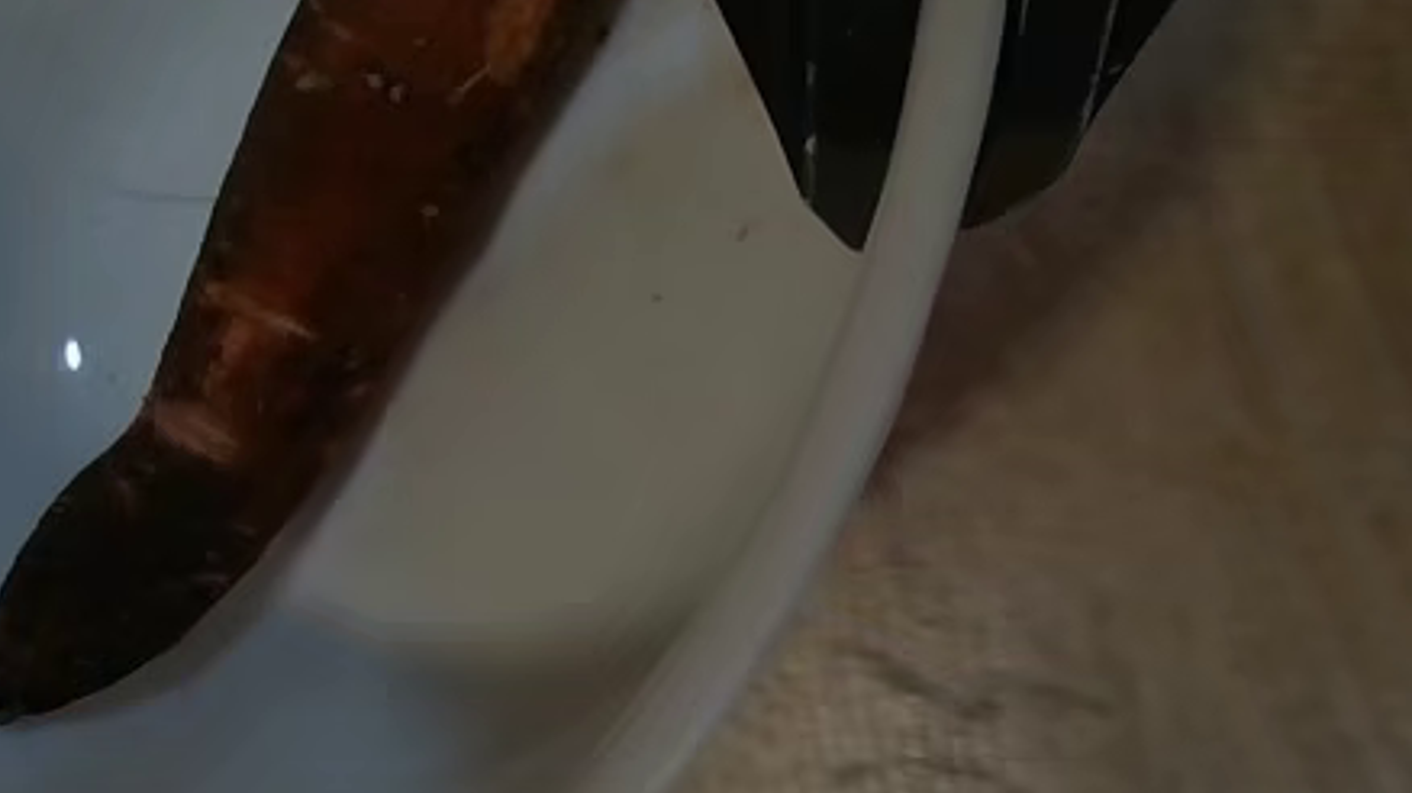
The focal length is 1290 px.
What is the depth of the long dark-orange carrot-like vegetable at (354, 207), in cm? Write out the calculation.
True size ~ 2.4 cm
Edges: (238, 147), (456, 259)
Size in the image = sqrt((456 - 238)**2 + (259 - 147)**2) = 245 px
Depth = focal length * true size / size in the image = 1290 * 2.4 / 245 = 12.6 cm
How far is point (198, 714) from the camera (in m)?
0.136
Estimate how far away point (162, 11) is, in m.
0.165
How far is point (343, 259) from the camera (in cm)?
12.7
